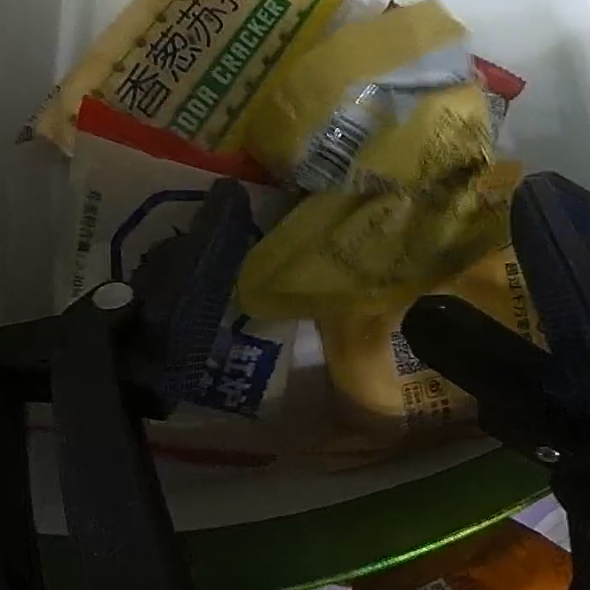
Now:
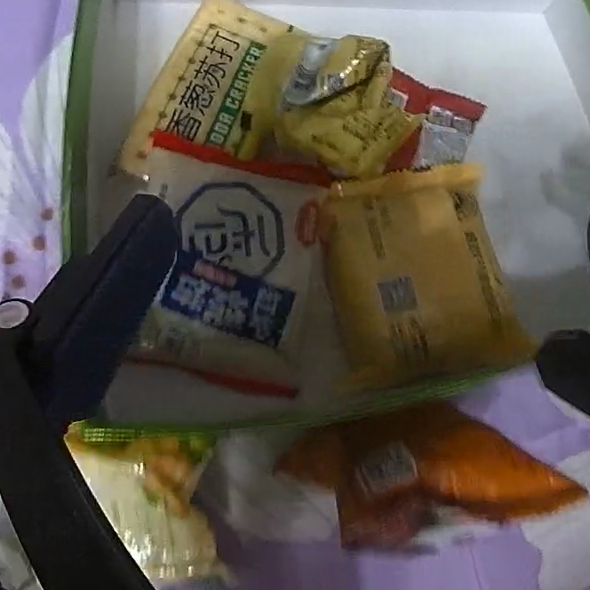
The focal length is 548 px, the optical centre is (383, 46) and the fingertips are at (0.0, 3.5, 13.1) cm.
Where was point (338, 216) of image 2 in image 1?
[342, 237]
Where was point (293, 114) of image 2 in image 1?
[307, 94]
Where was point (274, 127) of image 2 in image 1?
[275, 112]
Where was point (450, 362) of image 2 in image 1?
[465, 428]
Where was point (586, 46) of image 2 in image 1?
out of view
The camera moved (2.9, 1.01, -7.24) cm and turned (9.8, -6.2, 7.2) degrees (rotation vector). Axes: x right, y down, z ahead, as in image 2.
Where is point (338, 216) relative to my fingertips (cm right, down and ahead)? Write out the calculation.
Same point in image 1: (342, 237)
Lens distortion: small
Without the rotation = (342, 237) rotated by (-9.8, 6.2, -7.2) degrees = (433, 350)
Parallax in y = 350 - 216 = 134 px
Pixels from centre = 350 - 46 = 304 px
Depth = (focal length * move down - pixels from centre * move ahead) / parallax = (548 * 1.01 - 304 * (-7.24)) / 134 = (553.48 - (-2200.96)) / 134 = 2754.44 / 134 = 20.6 cm
Right of the camera ≈ -1.7 cm
Down from the camera ≈ 6.6 cm
From the fingertips = (right, down, depth) - fingertips = (-1.7, 6.6, 20.6) - (0.0, 3.5, 13.1) = (-1.7, 3.1, 7.5) cm
Is that point where the fingertips would close? no
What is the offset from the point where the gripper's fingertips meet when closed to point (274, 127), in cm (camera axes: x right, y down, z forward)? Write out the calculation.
Same point in image 1: (275, 112)
Lens distortion: small
Without the rotation = (275, 112) rotated by (-9.8, 6.2, -7.2) degrees = (348, 218)
Parallax in y = 218 - 127 = 91 px
Pixels from centre = 218 - 46 = 172 px
Depth = (focal length * move down - pixels from centre * move ahead) / parallax = (548 * 1.01 - 172 * (-7.24)) / 91 = (553.48 - (-1245.28)) / 91 = 1798.76 / 91 = 19.8 cm
Right of the camera = (x - centre x) * depth / focal length = (274 - 383) * 19.8 / 548 = -3.9 cm
Down from the camera = (y - centre y) * depth / focal length = (127 - 46) * 19.8 / 548 = 2.9 cm
From the fingertips = (right, down, depth) - fingertips = (-3.9, 2.9, 19.8) - (0.0, 3.5, 13.1) = (-3.9, -0.6, 6.7) cm
Is that point where the fingertips would close? no
